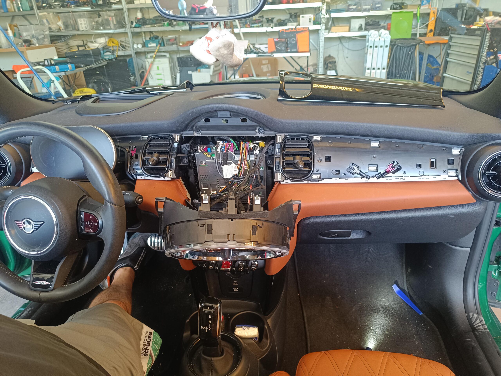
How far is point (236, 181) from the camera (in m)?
0.851
